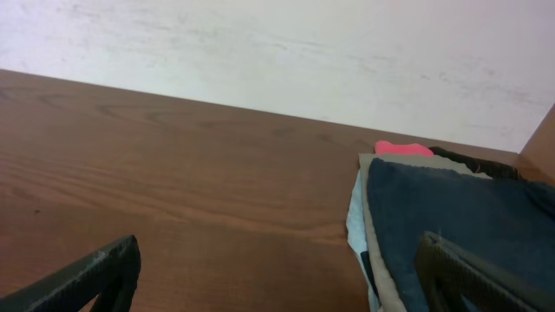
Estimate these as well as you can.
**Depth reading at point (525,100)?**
approximately 547 mm

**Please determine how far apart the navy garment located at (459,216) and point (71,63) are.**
approximately 737 mm

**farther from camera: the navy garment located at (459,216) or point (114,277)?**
the navy garment located at (459,216)

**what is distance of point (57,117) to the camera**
approximately 457 mm

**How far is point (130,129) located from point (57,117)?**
approximately 121 mm

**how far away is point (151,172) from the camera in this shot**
approximately 374 mm

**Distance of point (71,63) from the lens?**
approximately 576 mm

